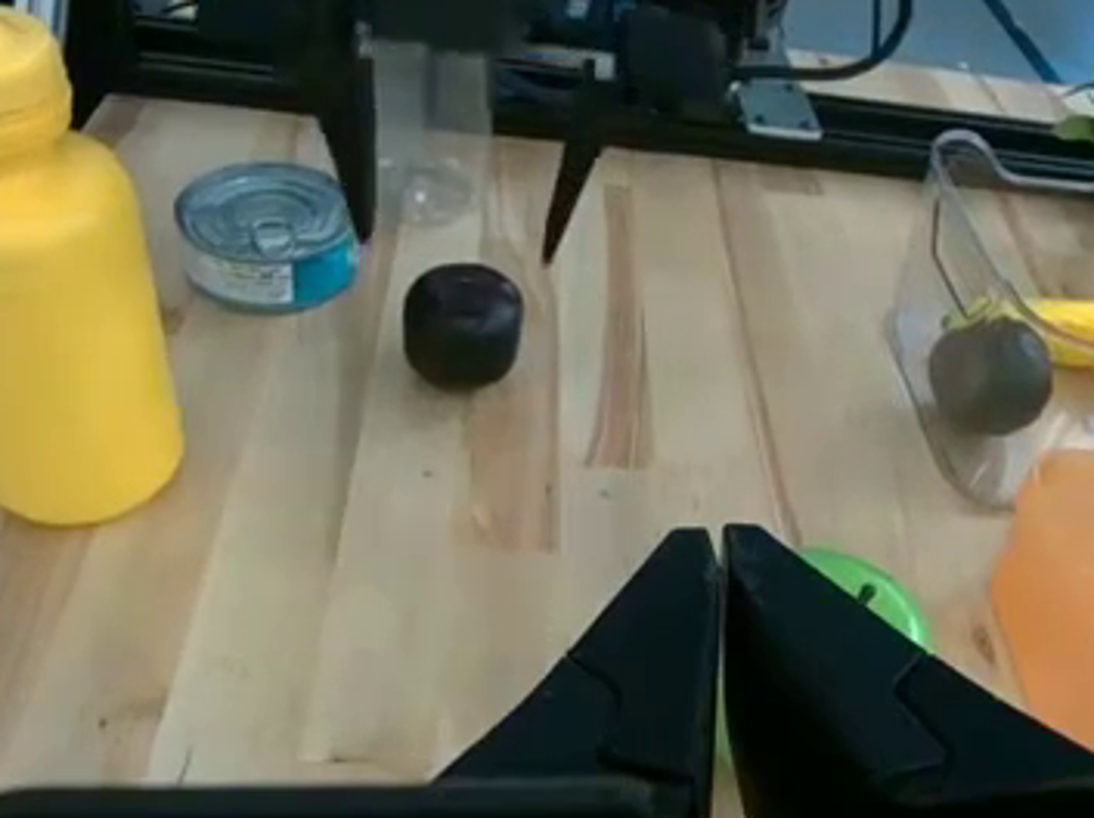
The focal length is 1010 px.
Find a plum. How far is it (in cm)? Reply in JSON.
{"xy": [466, 326], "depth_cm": 43.5}
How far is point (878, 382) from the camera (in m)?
0.520
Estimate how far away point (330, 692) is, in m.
0.348
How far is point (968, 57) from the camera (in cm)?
299.4
